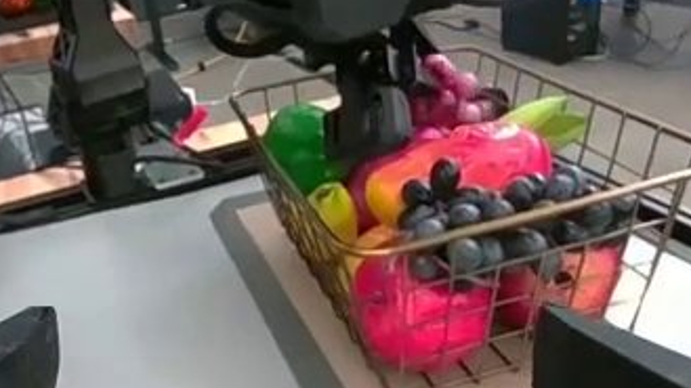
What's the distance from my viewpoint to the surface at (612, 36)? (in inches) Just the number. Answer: 146
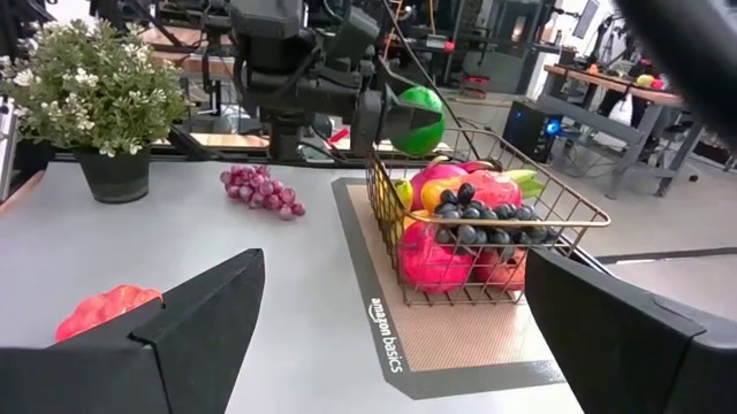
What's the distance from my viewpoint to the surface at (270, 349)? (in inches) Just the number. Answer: 13
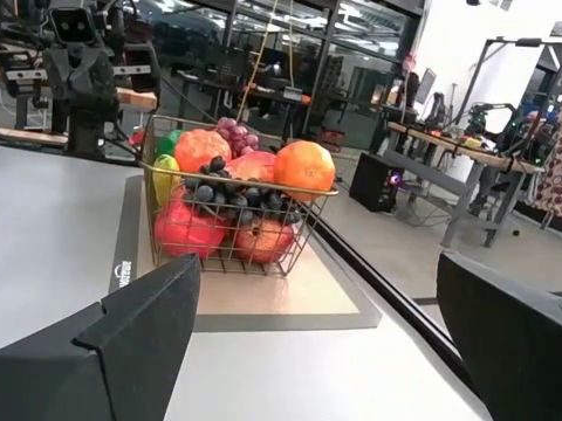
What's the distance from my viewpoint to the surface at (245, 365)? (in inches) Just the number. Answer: 13
